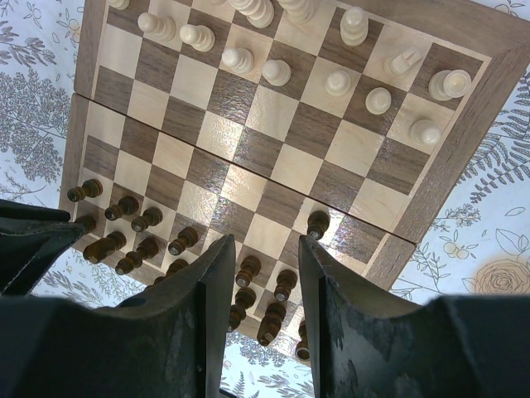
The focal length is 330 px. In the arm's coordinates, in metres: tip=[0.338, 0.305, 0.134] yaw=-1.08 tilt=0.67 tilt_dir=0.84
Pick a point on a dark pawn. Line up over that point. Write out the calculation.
Dark pawn: pixel (91, 188)
Going straight down, the gripper lands at: (300, 198)
Gap right in the image ≈ -0.174 m
Gap up in the image ≈ 0.002 m
Image right, in the arm's axes = (cos(yaw), sin(yaw)) = (cos(-1.08), sin(-1.08)) = (0.471, -0.882)
Image up, in the arm's axes = (-sin(yaw), cos(yaw)) = (0.882, 0.471)
Move = gap right × image right + gap up × image up = -0.174 × (0.471, -0.882) + 0.002 × (0.882, 0.471) = (-0.080, 0.154) m
Goal = tip + move = (0.338, 0.305) + (-0.080, 0.154) = (0.258, 0.459) m
Distance to move = √((-0.080)² + 0.154²) = 0.174 m
Lined up already (within 0.02 m)? 0.174 ≥ 0.02, so no
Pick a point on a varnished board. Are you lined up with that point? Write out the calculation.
Varnished board: pixel (203, 192)
Going straight down, the gripper lands at: (300, 198)
Gap right in the image ≈ -0.076 m
Gap up in the image ≈ 0.001 m
Image right, in the arm's axes = (cos(yaw), sin(yaw)) = (cos(-1.08), sin(-1.08)) = (0.471, -0.882)
Image up, in the arm's axes = (-sin(yaw), cos(yaw)) = (0.882, 0.471)
Move = gap right × image right + gap up × image up = -0.076 × (0.471, -0.882) + 0.001 × (0.882, 0.471) = (-0.035, 0.068) m
Goal = tip + move = (0.338, 0.305) + (-0.035, 0.068) = (0.303, 0.373) m
Distance to move = √((-0.035)² + 0.068²) = 0.076 m
Lined up (within 0.02 m)? 0.076 ≥ 0.02, so no
